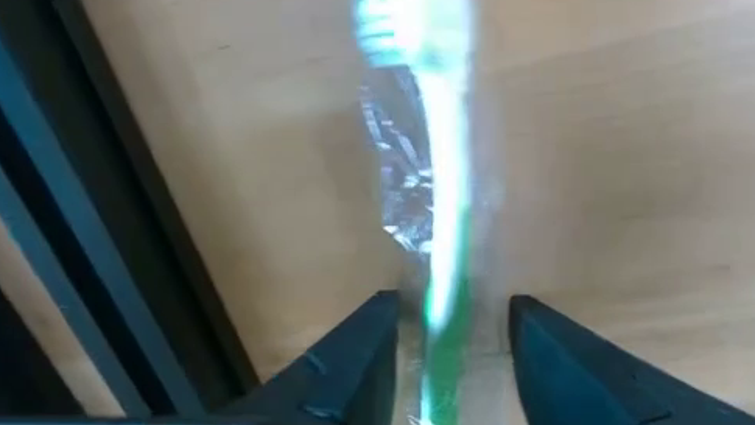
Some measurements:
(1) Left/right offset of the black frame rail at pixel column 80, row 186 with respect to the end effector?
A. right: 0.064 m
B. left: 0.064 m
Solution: B.
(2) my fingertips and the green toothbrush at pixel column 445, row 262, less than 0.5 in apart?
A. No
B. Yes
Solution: A.
